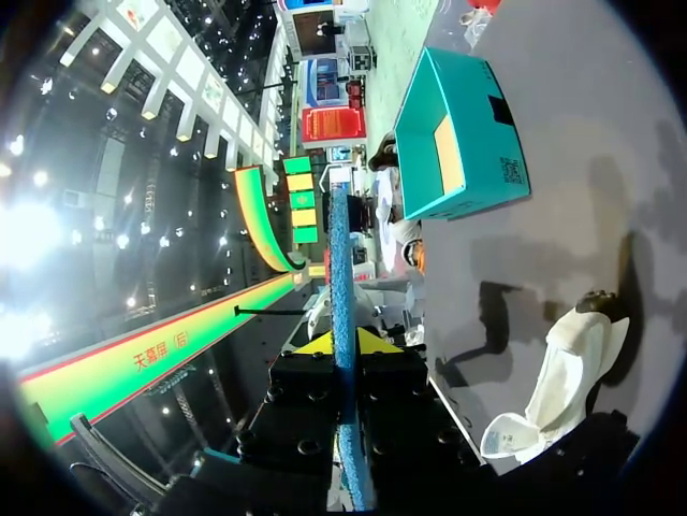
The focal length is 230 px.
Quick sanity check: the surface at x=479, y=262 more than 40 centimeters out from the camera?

yes

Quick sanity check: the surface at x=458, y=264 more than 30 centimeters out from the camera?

yes

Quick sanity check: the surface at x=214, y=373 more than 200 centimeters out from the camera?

yes

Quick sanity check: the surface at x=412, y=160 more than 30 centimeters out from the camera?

yes

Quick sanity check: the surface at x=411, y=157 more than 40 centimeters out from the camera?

yes

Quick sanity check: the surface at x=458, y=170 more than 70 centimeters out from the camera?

no

